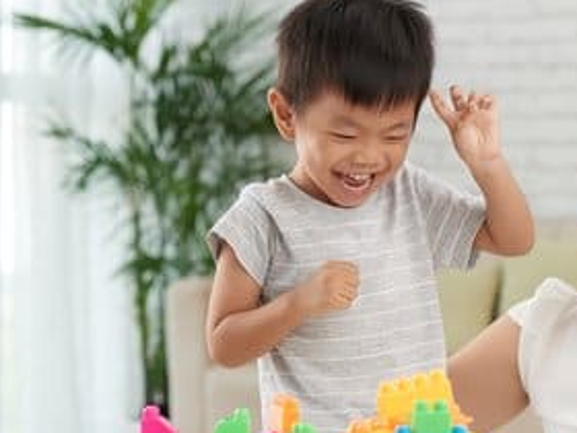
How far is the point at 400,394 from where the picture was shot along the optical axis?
126cm

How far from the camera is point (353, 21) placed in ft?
6.04

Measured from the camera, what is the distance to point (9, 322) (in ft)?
15.9

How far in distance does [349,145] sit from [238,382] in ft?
8.49

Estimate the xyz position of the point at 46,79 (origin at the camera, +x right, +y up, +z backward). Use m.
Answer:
(-0.70, 0.40, -4.93)

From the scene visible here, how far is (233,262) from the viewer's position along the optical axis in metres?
1.89

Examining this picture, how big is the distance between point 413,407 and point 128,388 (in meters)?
4.00

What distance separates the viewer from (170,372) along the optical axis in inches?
181

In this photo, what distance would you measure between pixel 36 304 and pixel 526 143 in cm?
151

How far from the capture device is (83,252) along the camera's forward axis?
5027mm

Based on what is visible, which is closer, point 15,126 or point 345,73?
point 345,73

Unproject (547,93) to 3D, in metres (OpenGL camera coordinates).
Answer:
(0.77, 0.36, -5.00)

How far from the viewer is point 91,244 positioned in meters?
5.13

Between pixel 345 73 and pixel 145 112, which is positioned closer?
pixel 345 73

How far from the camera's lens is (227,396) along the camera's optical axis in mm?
4342

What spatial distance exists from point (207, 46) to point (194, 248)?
59cm

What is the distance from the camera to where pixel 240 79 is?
524cm

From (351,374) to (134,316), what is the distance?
330cm

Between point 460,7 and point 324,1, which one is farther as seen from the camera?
point 460,7

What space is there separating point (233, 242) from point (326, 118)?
179 millimetres

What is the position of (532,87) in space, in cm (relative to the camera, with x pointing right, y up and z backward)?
(73, 38, -501)
